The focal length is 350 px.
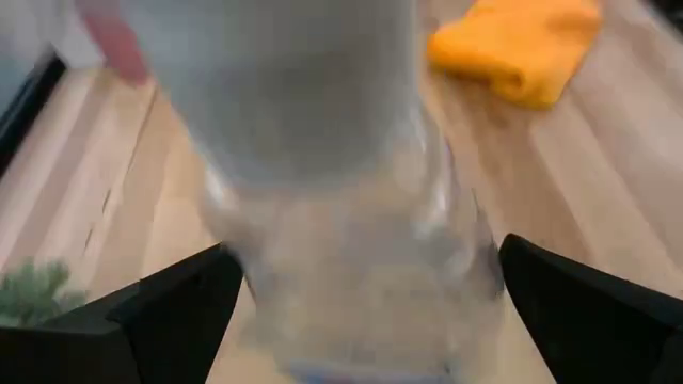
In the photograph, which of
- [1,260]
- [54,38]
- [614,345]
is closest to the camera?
[614,345]

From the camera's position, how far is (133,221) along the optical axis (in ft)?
0.992

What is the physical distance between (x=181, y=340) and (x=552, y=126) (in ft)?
1.093

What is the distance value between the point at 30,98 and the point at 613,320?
55.0 cm

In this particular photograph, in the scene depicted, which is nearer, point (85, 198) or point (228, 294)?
point (228, 294)

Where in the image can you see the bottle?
(352, 213)

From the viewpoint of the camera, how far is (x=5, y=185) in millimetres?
340

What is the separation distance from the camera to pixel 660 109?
0.303 meters

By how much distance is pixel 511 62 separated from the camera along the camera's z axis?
1.000 ft

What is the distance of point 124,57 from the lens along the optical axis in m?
0.380

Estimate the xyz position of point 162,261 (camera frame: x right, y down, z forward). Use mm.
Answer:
(-147, 54, 279)

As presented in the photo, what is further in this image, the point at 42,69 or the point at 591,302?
the point at 42,69

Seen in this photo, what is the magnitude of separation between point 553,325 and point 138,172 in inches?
13.98

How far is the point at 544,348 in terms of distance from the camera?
88 millimetres

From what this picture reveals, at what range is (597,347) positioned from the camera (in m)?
0.072

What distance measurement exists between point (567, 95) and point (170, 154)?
1.264 feet

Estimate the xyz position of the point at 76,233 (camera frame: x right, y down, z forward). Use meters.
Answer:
(-0.237, 0.033, 0.302)

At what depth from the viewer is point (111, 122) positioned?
0.372 m
